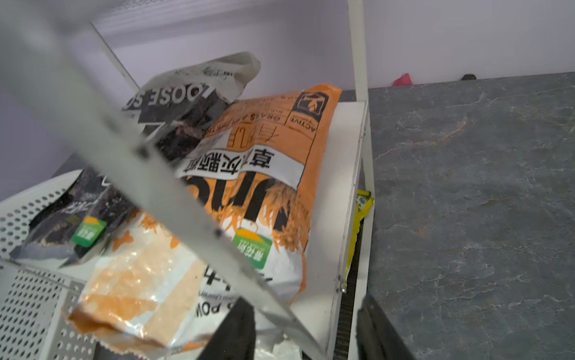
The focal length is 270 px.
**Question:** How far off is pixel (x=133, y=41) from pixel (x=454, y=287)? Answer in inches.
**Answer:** About 28 in.

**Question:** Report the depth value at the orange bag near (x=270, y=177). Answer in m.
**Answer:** About 0.16 m.

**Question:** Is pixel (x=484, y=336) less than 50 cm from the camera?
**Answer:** Yep.

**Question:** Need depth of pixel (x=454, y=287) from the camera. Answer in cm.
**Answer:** About 30 cm.

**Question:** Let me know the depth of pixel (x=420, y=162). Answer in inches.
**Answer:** About 16 in.

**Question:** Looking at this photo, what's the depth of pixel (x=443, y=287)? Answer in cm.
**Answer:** About 30 cm.

